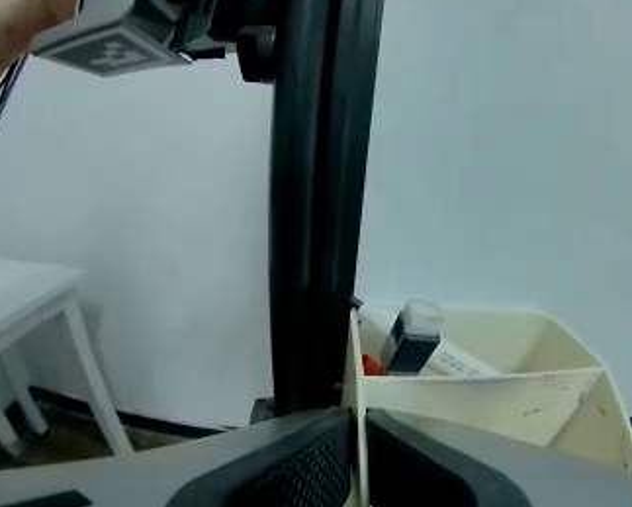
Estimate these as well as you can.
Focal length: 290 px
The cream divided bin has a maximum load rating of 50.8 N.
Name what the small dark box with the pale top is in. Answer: The cream divided bin
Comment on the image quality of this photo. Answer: The image is somewhat soft and low in detail, with a cool bluish tint.
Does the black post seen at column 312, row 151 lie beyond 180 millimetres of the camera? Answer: no
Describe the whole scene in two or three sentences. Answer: A wrist or gripper camera looks past its dark fingers toward a tall black post in front of a pale wall. A cream-colored divided bin holding a few small items is on the right, and a white table or stool stands on the left. Part of a hand and a grey device with a patterned square marker are visible at the top left.
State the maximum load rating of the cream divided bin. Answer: The cream divided bin has a maximum load rating of 50.8 N.
